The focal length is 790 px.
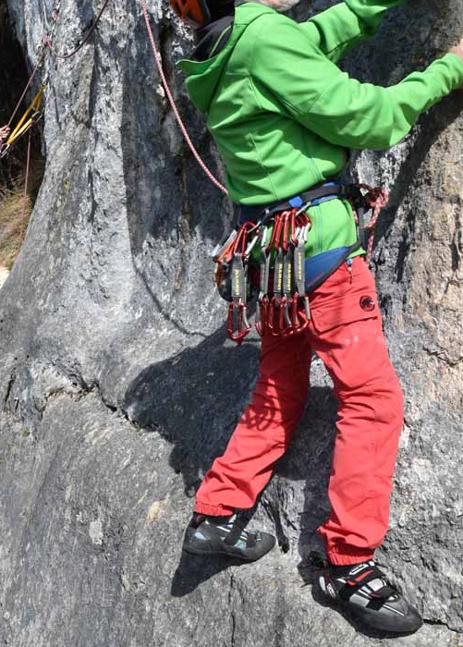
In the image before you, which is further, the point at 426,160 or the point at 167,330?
the point at 167,330

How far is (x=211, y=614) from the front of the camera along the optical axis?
126 inches

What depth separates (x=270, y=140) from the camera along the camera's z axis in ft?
8.96

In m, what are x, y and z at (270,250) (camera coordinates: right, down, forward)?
(0.14, -0.26, 2.79)

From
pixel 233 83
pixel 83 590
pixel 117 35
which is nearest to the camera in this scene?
pixel 233 83

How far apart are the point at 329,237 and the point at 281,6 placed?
0.89m

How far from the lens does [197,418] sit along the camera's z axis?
383 centimetres

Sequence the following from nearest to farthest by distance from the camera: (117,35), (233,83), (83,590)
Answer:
1. (233,83)
2. (83,590)
3. (117,35)

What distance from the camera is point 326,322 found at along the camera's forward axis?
2783 mm

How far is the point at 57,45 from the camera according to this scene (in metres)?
6.36

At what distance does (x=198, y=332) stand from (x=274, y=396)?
4.61ft

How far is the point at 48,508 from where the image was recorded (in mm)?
4593

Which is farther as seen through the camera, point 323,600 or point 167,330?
point 167,330

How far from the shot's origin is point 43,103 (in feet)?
24.8

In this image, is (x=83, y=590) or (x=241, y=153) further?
(x=83, y=590)

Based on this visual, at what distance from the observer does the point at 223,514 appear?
9.93 feet

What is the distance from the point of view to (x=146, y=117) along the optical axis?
4851 mm

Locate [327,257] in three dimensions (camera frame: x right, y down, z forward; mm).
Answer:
(337, -233, 2779)

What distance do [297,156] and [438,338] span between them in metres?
0.83

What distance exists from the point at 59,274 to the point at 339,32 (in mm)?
3329

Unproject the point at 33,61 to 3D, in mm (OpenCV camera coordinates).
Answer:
(-1890, -2504, 7341)

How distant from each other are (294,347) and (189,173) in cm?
190

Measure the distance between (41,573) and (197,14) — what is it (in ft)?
10.7
